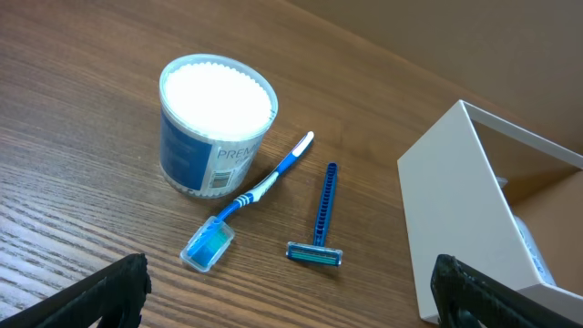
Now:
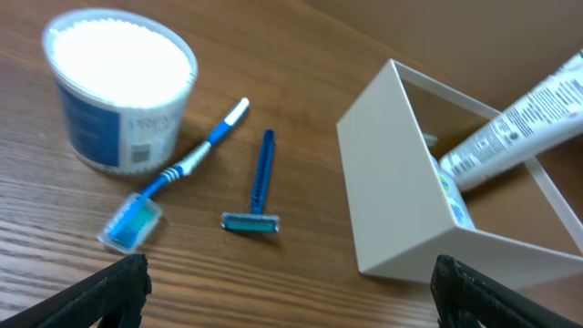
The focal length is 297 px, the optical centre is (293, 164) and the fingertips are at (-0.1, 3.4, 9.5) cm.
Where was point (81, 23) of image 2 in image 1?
[186, 66]
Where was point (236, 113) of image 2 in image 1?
[302, 145]
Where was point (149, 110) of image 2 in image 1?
[236, 143]
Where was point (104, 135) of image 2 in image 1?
[194, 162]
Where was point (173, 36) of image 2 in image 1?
[258, 77]
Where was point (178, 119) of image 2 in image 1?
[256, 151]
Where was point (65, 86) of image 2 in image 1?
[170, 119]
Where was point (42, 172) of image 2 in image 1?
[137, 190]
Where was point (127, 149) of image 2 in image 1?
[210, 176]
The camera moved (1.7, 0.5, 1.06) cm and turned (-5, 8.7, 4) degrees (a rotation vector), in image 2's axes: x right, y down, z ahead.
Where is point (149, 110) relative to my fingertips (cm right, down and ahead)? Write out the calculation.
In image 1: (236, 143)
Lens distortion: small
Without the rotation = (236, 143) rotated by (5, -8.7, -4) degrees = (184, 121)
Disparity in x = 184 − 149 = 35 px
Pixels from centre = 184 − 293 = -109 px
Depth = (focal length × move right − pixels from centre × move ahead) / disparity = (297 × 1.7 − (-109) × 1.06) / 35 = (504.9 − (-115.54)) / 35 = 620.44 / 35 = 17.7 cm
Right of the camera = (x − centre x) × depth / focal length = (149 − 293) × 17.7 / 297 = -8.6 cm
Down from the camera = (y − centre y) × depth / focal length = (110 − 164) × 17.7 / 297 = -3.2 cm
Offset = (right, down, depth) − fingertips = (-8.6, -3.2, 17.7) − (-0.1, 3.4, 9.5) = (-8.5, -6.6, 8.2) cm
Would the fingertips close on that exact spot? no
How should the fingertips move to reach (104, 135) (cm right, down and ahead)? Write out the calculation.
In image 1: (194, 162)
Lens distortion: small
Without the rotation = (194, 162) rotated by (5, -8.7, -4) degrees = (140, 144)
Disparity in x = 140 − 104 = 36 px
Pixels from centre = 140 − 293 = -153 px
Depth = (focal length × move right − pixels from centre × move ahead) / disparity = (297 × 1.7 − (-153) × 1.06) / 36 = (504.9 − (-162.18)) / 36 = 667.08 / 36 = 18.5 cm
Right of the camera ≈ -11.9 cm
Down from the camera ≈ -1.9 cm
Offset = (right, down, depth) − fingertips = (-11.9, -1.9, 18.5) − (-0.1, 3.4, 9.5) = (-11.8, -5.3, 9.0) cm
Would the fingertips close on that exact spot? no
